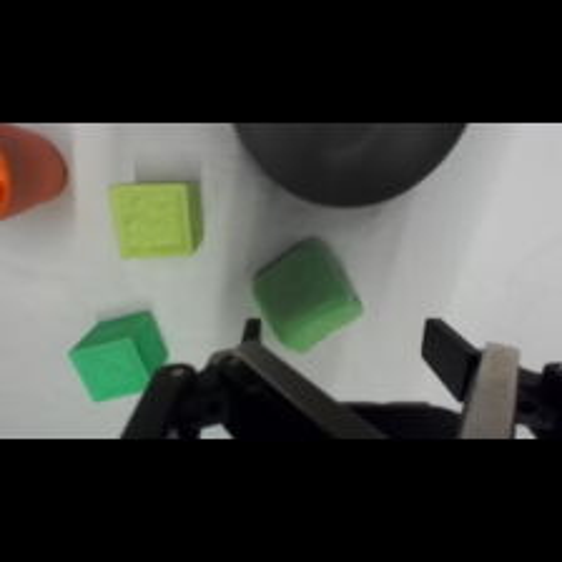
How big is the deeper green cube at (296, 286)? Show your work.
Physical span ≈ 7.9 cm
Endpoints: (278, 258), (327, 331)
Span in the image = √((327 - 278)² + (331 - 258)²) = 88 px
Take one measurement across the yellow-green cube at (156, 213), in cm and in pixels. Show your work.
Physical span ≈ 5.4 cm
Endpoints: (156, 184), (156, 257)
Span in the image = 257 - 184 = 73 px
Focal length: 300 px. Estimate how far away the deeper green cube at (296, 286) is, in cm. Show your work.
Distance = focal length · physical span / span in the image = 300 · 7.9 / 88 = 26.9 cm
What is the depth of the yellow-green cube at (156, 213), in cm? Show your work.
Distance = focal length · physical span / span in the image = 300 · 5.4 / 73 = 22.2 cm
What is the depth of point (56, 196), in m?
0.26
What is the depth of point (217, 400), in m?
0.10
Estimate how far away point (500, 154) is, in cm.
28.0
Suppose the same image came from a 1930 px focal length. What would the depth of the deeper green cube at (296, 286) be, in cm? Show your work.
Distance = focal length · physical span / span in the image = 1930 · 7.9 / 88 = 173.3 cm
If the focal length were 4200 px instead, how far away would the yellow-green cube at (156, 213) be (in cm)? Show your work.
Distance = focal length · physical span / span in the image = 4200 · 5.4 / 73 = 310.7 cm
